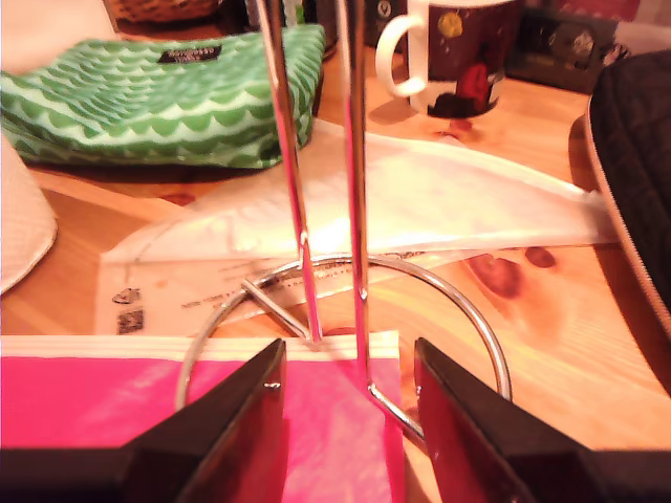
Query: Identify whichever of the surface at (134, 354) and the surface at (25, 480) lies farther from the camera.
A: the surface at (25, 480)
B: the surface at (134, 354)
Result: B
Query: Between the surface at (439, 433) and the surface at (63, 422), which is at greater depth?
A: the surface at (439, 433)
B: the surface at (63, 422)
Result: B
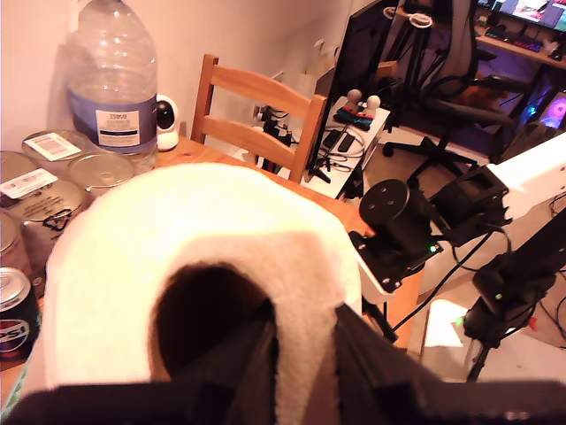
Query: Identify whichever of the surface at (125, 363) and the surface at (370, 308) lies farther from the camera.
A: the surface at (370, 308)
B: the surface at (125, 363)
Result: A
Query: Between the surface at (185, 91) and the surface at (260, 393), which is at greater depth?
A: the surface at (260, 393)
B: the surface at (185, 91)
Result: B
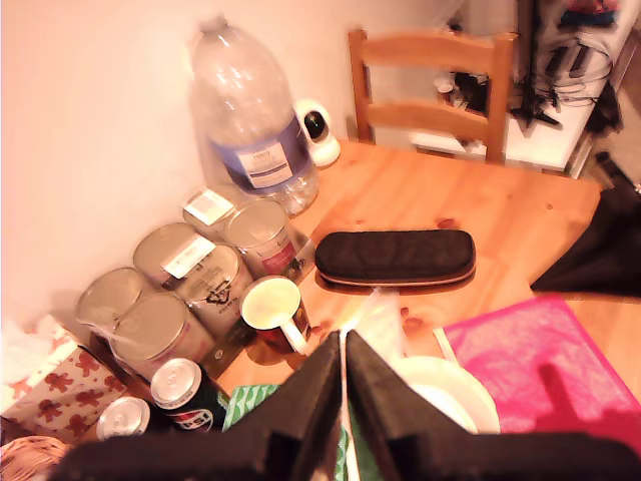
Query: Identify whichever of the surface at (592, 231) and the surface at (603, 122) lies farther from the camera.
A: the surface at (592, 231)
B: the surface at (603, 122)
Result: B
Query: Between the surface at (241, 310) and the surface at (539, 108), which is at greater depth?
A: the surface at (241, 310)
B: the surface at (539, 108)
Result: B
